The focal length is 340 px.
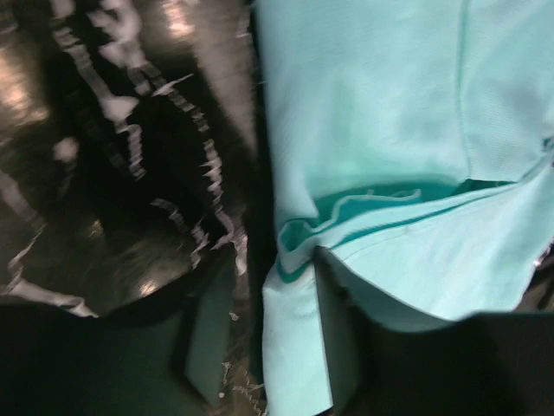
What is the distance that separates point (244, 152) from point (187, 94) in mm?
31

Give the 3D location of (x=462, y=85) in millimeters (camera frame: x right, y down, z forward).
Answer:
(90, -61, 163)

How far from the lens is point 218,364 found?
123mm

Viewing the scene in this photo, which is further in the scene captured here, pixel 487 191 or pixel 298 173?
pixel 487 191

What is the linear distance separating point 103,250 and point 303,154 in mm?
86

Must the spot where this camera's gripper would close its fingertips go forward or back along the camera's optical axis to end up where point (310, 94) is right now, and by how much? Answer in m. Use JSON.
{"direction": "back", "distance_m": 0.024}

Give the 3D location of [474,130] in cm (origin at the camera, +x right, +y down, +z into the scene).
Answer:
(10.7, -4.4, 18.2)

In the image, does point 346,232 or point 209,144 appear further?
point 346,232

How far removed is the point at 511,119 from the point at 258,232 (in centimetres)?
16.1

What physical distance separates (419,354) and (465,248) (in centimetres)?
21.4

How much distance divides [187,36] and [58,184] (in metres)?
0.062

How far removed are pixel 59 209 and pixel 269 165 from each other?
77 millimetres

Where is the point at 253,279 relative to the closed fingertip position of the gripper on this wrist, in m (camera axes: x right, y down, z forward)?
(-0.011, 0.015, 0.020)

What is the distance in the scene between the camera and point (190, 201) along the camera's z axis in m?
0.132

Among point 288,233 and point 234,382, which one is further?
point 234,382

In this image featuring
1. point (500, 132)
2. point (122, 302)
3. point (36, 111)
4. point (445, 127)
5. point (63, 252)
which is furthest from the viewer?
point (500, 132)

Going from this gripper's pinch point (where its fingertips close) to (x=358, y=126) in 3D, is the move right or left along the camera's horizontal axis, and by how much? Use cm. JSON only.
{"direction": "right", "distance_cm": 3.6}

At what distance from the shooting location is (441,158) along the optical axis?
177mm

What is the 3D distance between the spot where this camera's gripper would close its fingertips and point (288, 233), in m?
0.012

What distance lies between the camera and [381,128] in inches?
5.89

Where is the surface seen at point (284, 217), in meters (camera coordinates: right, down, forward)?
(0.003, 0.003, 0.148)

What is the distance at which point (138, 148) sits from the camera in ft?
0.371

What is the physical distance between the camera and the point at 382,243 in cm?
18.5

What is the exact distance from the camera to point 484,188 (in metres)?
0.211

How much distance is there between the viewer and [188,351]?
3.22 inches

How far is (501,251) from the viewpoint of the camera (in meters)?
0.260

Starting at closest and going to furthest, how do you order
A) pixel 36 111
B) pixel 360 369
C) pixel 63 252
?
pixel 360 369 < pixel 36 111 < pixel 63 252
